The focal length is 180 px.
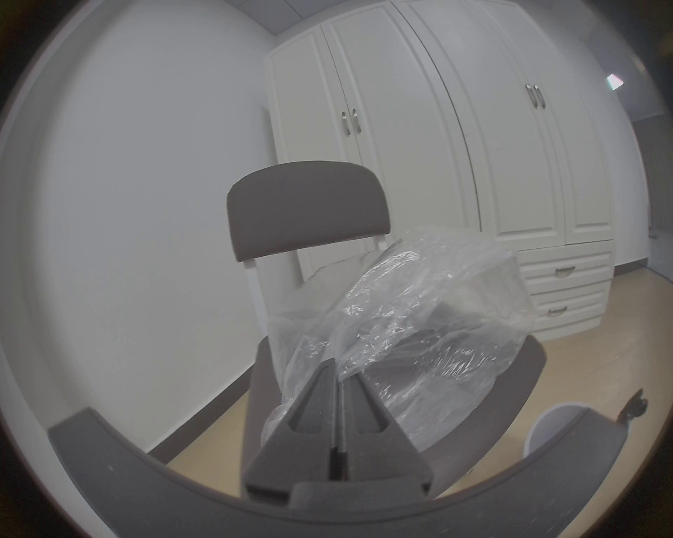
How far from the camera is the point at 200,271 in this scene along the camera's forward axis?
61.6 centimetres

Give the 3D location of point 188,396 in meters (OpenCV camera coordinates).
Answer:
(-0.556, 0.477, 0.473)

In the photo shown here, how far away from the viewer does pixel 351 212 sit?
1.378 feet

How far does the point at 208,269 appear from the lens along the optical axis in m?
0.648

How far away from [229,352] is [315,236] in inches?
26.46

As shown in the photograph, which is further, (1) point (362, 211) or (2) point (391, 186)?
(2) point (391, 186)

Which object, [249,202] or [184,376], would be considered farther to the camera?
[184,376]

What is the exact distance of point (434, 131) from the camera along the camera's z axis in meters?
0.508

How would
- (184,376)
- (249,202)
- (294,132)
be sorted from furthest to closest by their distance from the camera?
1. (294,132)
2. (184,376)
3. (249,202)

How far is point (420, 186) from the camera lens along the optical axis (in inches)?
23.30

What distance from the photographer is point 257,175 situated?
13.95 inches

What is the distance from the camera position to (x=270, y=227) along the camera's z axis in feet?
1.187

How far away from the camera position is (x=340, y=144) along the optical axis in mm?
653

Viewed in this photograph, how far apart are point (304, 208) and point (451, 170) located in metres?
0.550

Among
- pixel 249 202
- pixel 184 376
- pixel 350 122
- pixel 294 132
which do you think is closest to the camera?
pixel 249 202

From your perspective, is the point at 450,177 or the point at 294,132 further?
the point at 294,132

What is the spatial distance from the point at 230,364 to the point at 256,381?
628mm

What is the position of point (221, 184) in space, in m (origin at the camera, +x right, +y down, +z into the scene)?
(-0.530, -0.394, 0.703)

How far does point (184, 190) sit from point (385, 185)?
78.3cm

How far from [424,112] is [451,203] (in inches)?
14.13

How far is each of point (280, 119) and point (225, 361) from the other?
1.157m

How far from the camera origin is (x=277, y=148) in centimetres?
75.8

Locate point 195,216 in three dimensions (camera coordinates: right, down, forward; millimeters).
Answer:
(-565, -215, 599)
